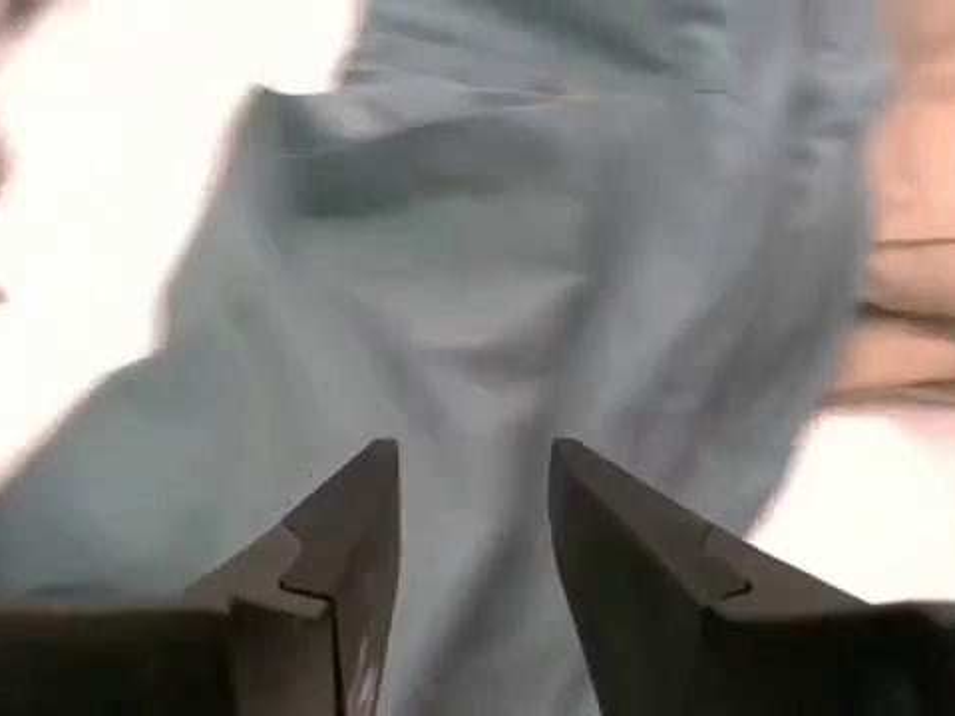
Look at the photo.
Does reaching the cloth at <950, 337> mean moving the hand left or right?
Right, I think.
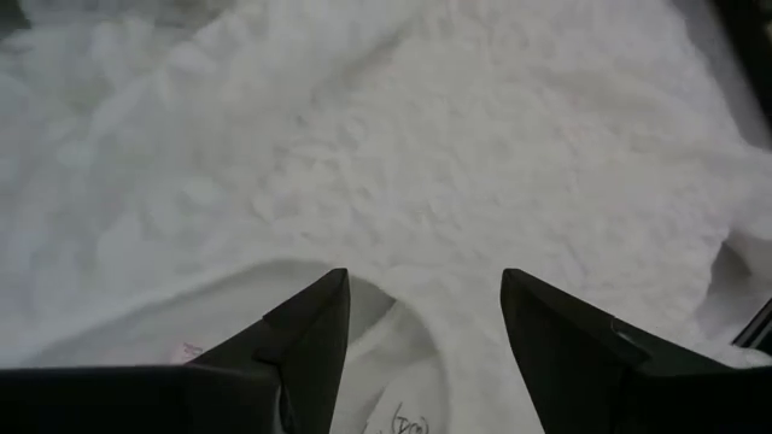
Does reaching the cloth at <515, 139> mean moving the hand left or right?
Right, I think.
